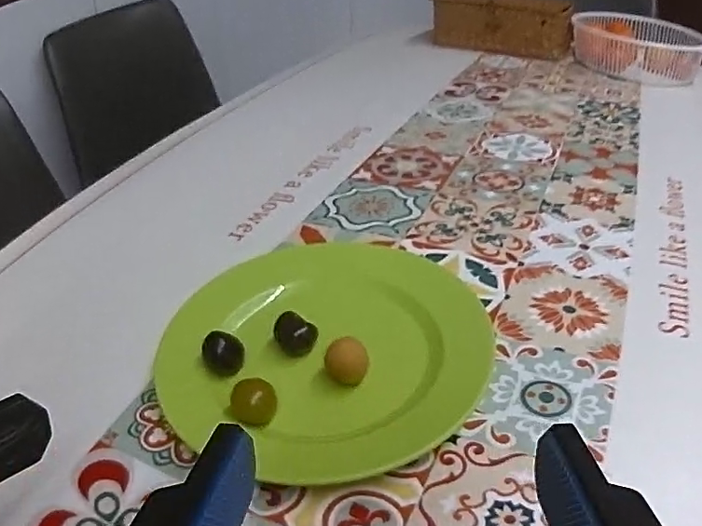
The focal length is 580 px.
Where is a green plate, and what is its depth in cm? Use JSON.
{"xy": [425, 333], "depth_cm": 38.4}
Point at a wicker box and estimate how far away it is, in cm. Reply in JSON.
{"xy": [529, 26], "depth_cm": 94.3}
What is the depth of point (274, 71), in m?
1.67
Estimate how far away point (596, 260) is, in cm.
45.9
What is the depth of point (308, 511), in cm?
28.4
